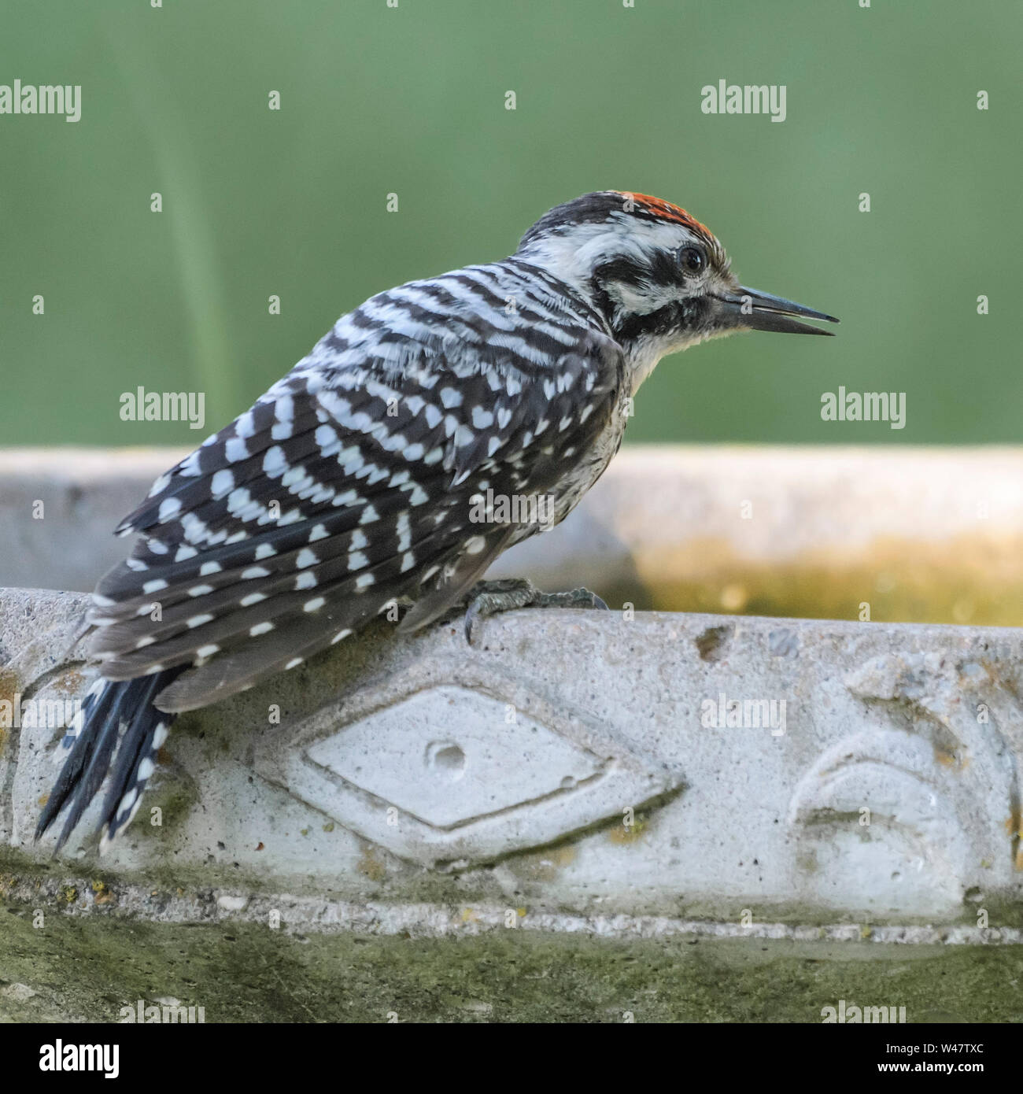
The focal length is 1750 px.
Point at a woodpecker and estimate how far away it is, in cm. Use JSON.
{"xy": [392, 470], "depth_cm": 29.2}
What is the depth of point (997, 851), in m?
0.267
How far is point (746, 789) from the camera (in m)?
0.272
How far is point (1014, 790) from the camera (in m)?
0.267
